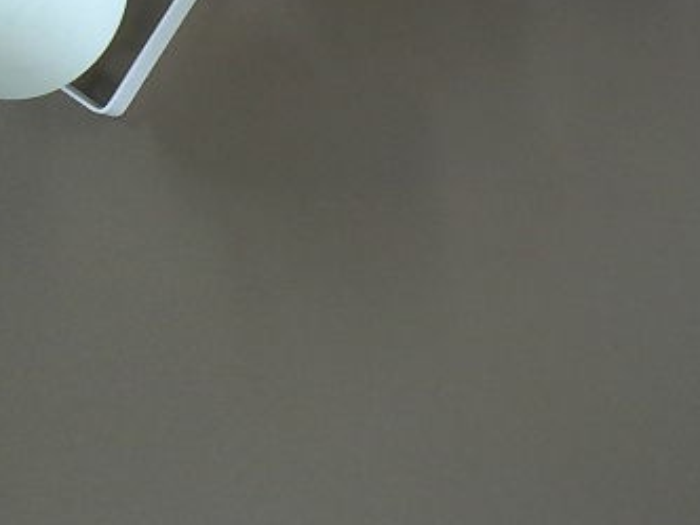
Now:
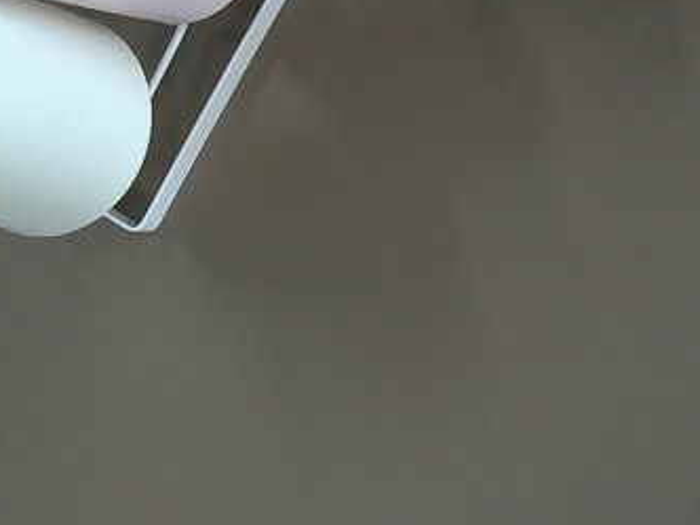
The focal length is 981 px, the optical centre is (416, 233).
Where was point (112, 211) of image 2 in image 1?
[77, 90]
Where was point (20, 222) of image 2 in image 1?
out of view
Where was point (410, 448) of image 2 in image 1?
[366, 347]
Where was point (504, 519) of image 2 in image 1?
[455, 422]
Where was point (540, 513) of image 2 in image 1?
[491, 417]
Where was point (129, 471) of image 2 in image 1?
[80, 356]
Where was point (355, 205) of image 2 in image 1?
[327, 102]
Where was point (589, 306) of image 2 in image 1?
[554, 217]
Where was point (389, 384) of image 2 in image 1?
[349, 283]
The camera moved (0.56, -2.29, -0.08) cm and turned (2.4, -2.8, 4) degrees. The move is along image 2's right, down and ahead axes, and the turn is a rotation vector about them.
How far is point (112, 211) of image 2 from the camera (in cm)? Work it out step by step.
In image 1: (77, 90)
Lens distortion: small
Without the rotation = (77, 90) rotated by (-2.4, 2.8, -4) degrees = (124, 155)
Shift in y = 155 − 211 = -56 px
Pixels from centre = 155 − 233 = -78 px
Depth = (focal length × move down − pixels from centre × move ahead) / shift = (981 × (-2.29) − (-78) × (-0.08)) / (-56) = (-2246.49 − 6.24) / (-56) = -2252.73 / (-56) = 40.2 cm
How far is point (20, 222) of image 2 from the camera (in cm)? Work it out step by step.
In image 1: out of view, so can't triangulate
Depth ≈ 30.2 cm
